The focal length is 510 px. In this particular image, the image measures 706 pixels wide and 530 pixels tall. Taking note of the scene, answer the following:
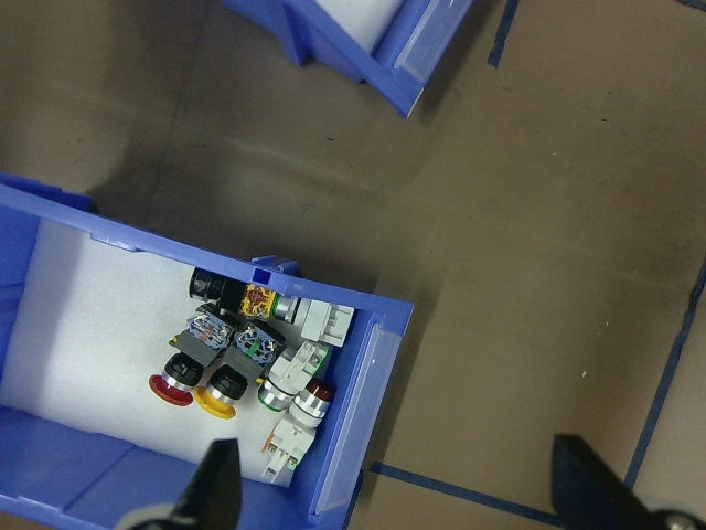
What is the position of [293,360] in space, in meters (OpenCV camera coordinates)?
(-0.049, 0.074, 0.393)

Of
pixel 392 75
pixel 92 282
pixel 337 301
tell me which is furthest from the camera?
pixel 92 282

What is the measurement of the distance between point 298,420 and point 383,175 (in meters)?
0.219

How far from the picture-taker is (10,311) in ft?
1.396

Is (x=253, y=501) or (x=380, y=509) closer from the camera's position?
(x=253, y=501)

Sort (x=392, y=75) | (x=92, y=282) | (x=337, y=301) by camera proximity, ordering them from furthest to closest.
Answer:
(x=92, y=282) > (x=392, y=75) > (x=337, y=301)

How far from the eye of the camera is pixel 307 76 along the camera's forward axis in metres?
0.445

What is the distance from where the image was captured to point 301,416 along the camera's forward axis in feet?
1.320

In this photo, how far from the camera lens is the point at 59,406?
0.440m

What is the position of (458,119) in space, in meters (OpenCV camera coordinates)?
(0.088, -0.127, 0.447)

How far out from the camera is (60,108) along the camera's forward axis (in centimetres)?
44.7

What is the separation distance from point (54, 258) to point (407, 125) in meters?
0.324

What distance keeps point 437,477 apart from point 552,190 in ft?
0.915

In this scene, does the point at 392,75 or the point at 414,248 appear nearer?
the point at 392,75

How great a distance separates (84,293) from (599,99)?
477 millimetres

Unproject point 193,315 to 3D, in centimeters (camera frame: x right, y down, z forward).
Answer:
(-12.8, 4.0, 39.9)

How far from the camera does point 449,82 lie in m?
0.445

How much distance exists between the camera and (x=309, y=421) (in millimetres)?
403

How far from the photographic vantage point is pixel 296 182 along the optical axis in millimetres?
450

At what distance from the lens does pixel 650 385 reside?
46.1cm

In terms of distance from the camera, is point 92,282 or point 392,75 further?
point 92,282

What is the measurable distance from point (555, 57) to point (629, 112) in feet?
0.265

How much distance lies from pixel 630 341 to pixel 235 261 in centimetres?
35.9
